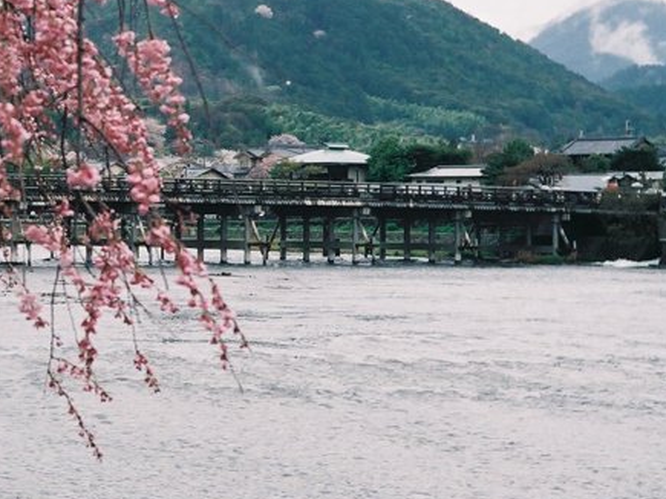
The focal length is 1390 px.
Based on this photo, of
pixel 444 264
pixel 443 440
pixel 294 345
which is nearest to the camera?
pixel 443 440

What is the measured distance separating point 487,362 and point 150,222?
2289 centimetres

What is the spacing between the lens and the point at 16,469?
14400 millimetres

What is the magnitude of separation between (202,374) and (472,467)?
869 centimetres

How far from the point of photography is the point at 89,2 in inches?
195

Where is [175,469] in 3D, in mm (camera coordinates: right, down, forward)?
(-1691, 2348, 14930)

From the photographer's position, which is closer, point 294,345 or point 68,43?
point 68,43

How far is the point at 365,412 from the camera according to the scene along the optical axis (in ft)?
65.8

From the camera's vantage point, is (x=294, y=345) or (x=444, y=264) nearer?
(x=294, y=345)

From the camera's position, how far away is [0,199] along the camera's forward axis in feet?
13.8

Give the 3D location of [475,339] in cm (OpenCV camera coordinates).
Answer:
(314, 198, 3190)

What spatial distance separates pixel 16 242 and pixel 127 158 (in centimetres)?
53

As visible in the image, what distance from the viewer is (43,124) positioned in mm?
4876

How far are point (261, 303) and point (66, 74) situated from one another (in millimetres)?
37364

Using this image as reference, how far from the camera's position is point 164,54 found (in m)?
4.57

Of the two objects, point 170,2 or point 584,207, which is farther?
point 584,207

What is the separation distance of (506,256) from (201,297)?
252ft

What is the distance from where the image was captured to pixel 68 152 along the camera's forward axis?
519 centimetres

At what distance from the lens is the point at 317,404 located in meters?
20.7

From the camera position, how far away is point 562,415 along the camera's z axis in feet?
68.0

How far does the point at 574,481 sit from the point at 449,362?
37.4ft

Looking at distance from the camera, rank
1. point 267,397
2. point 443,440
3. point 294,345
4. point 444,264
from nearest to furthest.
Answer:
point 443,440 → point 267,397 → point 294,345 → point 444,264

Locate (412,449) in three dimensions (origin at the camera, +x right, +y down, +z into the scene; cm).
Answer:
(94, 241, 1724)
